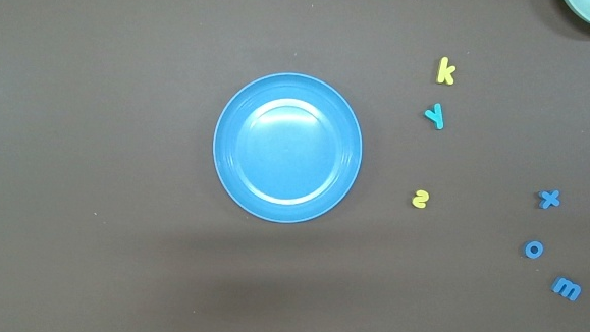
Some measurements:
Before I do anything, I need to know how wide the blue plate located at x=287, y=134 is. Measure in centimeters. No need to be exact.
20 centimeters.

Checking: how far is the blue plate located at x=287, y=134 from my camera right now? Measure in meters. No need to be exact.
0.54 meters.

